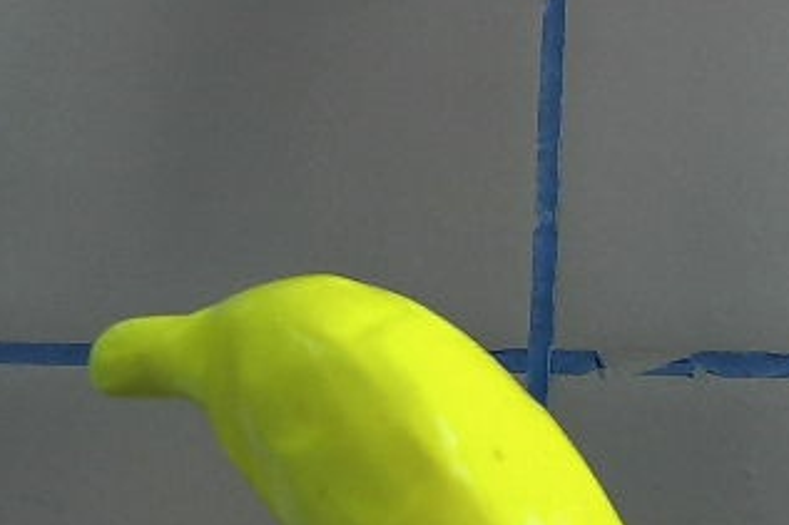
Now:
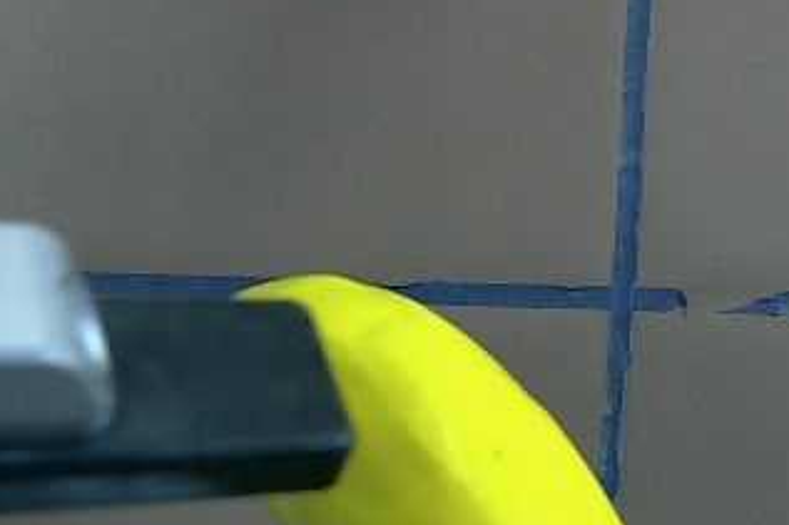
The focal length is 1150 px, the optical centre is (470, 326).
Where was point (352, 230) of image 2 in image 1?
hidden
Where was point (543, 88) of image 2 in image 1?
[458, 147]
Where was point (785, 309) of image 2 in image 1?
[701, 370]
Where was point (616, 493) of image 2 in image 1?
out of view
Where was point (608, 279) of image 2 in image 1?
[525, 342]
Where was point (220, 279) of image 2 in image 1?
hidden
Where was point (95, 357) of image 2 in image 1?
moved
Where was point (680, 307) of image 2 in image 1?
[597, 369]
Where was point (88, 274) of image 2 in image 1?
out of view
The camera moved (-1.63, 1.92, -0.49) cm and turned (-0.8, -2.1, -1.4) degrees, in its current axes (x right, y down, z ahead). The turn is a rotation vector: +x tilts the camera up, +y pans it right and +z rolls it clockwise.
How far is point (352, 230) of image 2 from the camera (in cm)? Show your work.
Same point in image 1: hidden, so can't triangulate
Estimated depth ≈ 49.4 cm
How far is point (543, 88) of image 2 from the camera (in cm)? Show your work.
Same point in image 1: (458, 147)
Lens distortion: small
Without the rotation = (458, 147) rotated by (0.8, 2.1, 1.4) degrees = (505, 131)
Parallax in y = 131 - 88 = 43 px
Pixels from centre = 131 - 326 = -195 px
Depth = (focal length × move down - pixels from centre × move ahead) / parallax = (1150 × 1.92 - (-195) × (-0.49)) / 43 = (2208 - 95.55) / 43 = 2112.45 / 43 = 49.1 cm
